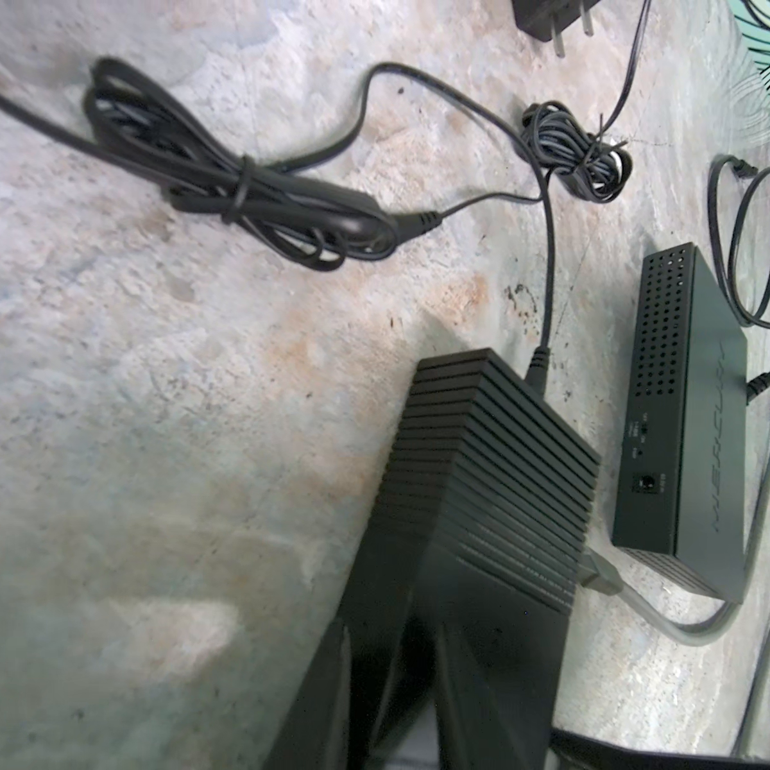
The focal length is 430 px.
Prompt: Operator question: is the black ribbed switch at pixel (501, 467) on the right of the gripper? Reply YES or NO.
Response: YES

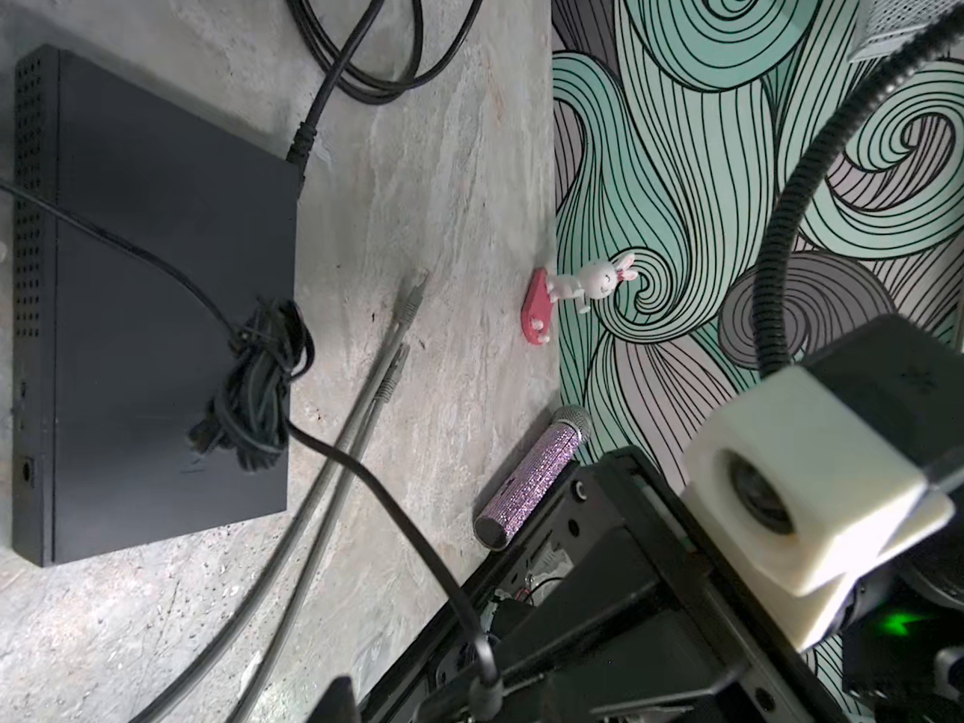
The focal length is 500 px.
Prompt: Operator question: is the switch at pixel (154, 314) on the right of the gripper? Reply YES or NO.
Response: NO

